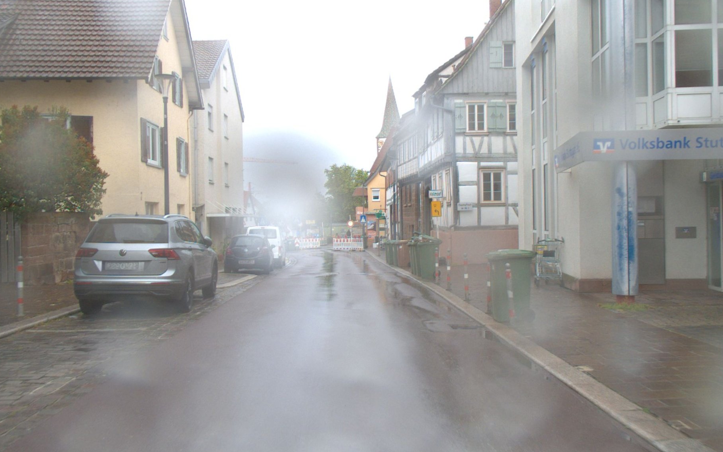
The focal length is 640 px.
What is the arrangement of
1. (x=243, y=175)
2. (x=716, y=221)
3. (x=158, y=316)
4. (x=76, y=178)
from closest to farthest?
1. (x=158, y=316)
2. (x=716, y=221)
3. (x=76, y=178)
4. (x=243, y=175)

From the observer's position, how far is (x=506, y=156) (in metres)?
26.1

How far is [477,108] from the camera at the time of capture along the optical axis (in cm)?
2612

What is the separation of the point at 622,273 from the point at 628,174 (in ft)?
5.34

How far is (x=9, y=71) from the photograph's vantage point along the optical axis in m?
21.5

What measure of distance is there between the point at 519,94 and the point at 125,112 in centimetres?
1368

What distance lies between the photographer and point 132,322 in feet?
33.3

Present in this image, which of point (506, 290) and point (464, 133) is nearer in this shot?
point (506, 290)

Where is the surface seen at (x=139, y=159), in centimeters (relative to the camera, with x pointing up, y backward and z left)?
(227, -2271, 787)

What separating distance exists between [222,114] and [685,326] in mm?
32054

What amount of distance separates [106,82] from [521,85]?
14.4m

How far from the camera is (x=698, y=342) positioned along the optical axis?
7.95 metres

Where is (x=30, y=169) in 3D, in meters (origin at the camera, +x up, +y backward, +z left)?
(1.19, -14.23, 7.36)

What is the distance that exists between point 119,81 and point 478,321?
1640 cm

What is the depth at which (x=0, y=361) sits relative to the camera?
281 inches

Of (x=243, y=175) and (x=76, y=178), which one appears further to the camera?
(x=243, y=175)

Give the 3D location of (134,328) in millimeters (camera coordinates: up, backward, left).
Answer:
(-1459, -9580, 3394)

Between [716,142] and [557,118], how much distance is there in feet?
21.2

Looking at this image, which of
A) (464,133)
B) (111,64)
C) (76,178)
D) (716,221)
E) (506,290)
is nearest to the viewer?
(506,290)

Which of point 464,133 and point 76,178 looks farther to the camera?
point 464,133

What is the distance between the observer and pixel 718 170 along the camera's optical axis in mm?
12735

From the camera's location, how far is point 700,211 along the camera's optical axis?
43.8 feet

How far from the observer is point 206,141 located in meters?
33.9
